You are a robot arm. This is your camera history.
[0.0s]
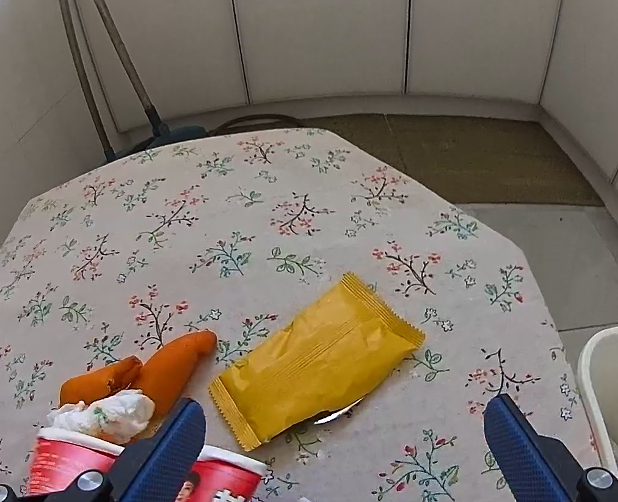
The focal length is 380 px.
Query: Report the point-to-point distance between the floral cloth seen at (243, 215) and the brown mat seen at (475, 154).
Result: 68.1 centimeters
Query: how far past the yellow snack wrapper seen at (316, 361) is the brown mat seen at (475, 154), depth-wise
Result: 59.7 centimeters
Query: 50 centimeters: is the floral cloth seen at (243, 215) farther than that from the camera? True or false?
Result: False
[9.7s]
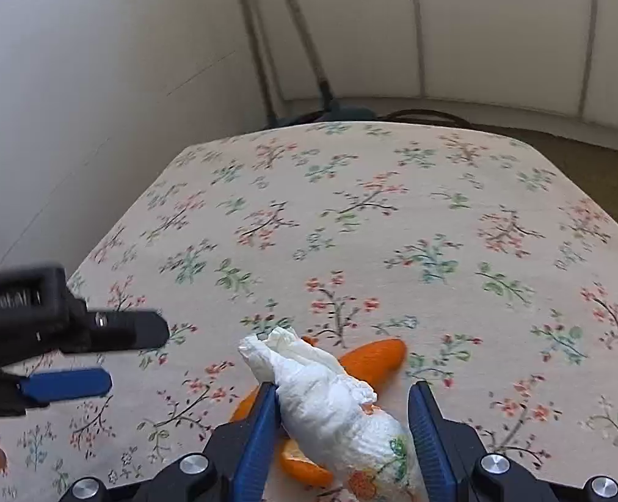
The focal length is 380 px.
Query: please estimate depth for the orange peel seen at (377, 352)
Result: 19.8 centimeters
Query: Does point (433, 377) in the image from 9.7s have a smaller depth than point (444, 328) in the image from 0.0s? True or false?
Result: True
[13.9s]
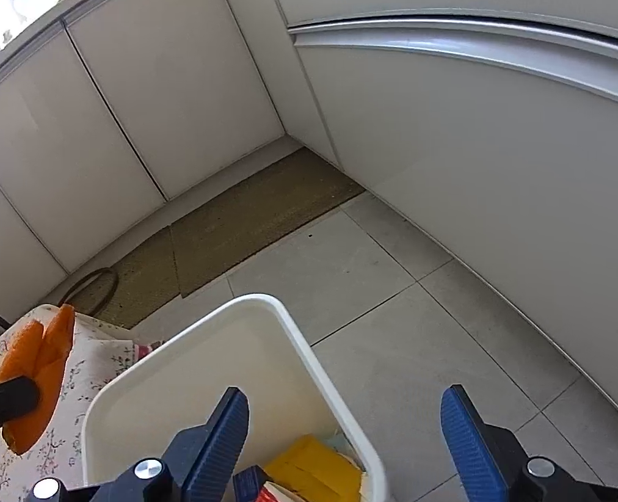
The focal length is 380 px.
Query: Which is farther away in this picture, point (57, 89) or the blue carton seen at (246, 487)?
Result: Point (57, 89)
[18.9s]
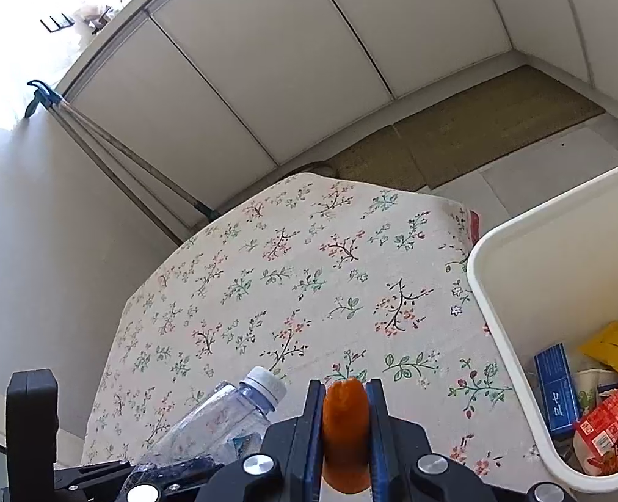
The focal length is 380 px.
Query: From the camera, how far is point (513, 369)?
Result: 19.8 centimeters
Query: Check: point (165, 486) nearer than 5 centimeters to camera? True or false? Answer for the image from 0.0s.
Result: False
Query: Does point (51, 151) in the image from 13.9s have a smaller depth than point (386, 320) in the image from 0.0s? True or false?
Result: False
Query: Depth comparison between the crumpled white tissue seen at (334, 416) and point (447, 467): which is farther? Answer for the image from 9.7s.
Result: The crumpled white tissue seen at (334, 416)
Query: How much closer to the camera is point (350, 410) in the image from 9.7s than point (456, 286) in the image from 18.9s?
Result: 16.9 centimeters
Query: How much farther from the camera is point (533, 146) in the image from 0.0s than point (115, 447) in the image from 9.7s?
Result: 61.8 centimeters
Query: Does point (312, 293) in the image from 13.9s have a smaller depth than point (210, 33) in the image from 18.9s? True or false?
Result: True
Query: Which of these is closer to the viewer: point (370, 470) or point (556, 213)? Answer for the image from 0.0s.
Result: Point (370, 470)
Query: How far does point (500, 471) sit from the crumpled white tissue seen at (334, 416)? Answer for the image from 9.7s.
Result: 5.1 centimeters
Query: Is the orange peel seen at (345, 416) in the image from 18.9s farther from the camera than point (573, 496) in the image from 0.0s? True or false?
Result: True
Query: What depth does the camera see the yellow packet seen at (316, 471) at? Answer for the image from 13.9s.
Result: 33.7 centimeters
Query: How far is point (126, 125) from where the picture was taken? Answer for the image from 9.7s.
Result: 54.6 centimeters
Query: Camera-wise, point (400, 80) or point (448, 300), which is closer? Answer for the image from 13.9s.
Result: Point (400, 80)
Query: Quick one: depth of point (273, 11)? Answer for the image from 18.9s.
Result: 79.9 centimeters
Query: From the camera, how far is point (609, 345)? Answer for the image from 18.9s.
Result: 30.5 centimeters
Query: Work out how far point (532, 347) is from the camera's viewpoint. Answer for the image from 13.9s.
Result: 41.6 centimeters
